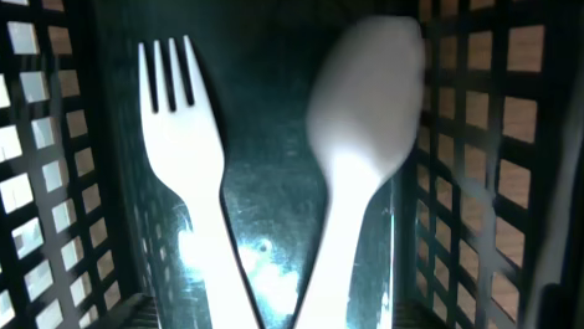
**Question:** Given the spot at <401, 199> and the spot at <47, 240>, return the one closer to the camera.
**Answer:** the spot at <47, 240>

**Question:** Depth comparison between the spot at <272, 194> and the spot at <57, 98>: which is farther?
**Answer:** the spot at <272, 194>

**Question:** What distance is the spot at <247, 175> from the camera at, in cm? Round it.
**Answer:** 15 centimetres

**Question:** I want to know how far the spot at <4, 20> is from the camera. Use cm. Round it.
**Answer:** 10 centimetres

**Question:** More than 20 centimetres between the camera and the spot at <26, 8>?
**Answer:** no

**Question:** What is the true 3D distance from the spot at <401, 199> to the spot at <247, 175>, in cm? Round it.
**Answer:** 5 centimetres

